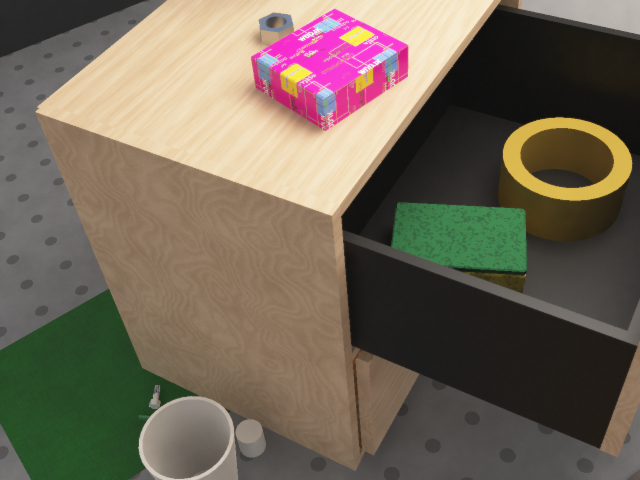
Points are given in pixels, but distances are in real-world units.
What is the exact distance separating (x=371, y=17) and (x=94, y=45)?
740 mm

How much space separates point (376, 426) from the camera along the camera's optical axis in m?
0.703

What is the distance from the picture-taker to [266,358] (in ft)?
2.191

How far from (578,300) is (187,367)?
0.365 metres

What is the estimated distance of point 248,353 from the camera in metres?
0.679

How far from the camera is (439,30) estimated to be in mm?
619

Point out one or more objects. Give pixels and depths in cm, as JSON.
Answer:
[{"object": "sponge", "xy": [466, 239], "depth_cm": 63.9}, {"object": "box", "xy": [330, 68], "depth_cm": 54.8}]

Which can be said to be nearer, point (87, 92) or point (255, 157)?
point (255, 157)

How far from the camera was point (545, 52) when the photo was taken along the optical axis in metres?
0.712

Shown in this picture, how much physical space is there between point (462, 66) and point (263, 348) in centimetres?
33.3

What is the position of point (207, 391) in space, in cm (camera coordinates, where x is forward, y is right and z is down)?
(78.2, -11.0, 14.8)

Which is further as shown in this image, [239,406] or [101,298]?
[101,298]

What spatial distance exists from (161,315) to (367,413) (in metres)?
0.202

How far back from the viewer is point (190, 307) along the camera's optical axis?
67.5 cm

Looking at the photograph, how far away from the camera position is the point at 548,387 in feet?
1.732

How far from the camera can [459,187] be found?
2.379 feet

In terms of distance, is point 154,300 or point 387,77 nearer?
point 387,77

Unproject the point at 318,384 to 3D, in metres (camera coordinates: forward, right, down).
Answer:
(0.652, -0.001, 0.118)
